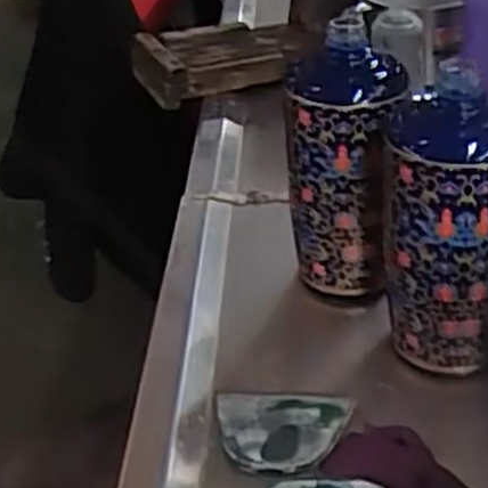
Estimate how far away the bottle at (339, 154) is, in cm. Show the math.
Edges: (356, 10), (320, 294)
Real size ~ 19.3 cm
Size in pixels = sqrt((356 - 320)**2 + (294 - 10)**2) = 286 px
Focal length ~ 840 px
Distance = focal length * real size / size in pixels = 840 * 19.3 / 286 = 56.7 cm
